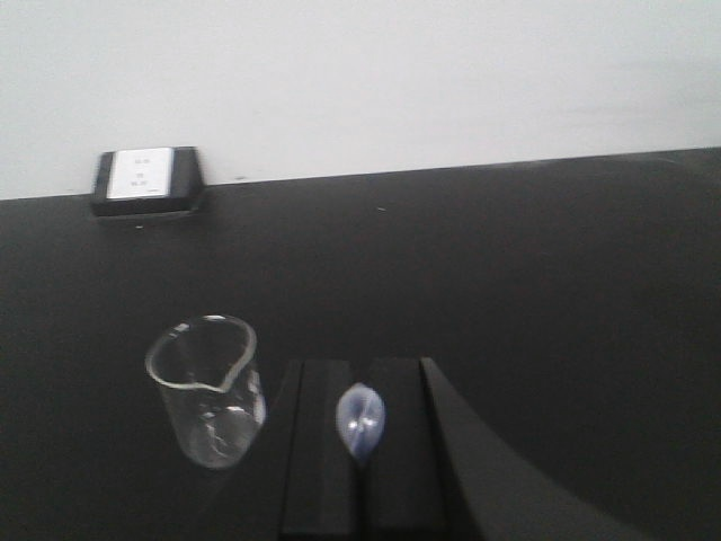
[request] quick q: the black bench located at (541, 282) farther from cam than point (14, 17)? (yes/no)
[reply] no
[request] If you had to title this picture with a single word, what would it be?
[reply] Beaker
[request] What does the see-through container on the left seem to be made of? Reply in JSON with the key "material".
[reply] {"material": "glass"}
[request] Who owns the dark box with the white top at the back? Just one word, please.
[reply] Unknown
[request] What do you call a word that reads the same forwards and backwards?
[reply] A palindrome
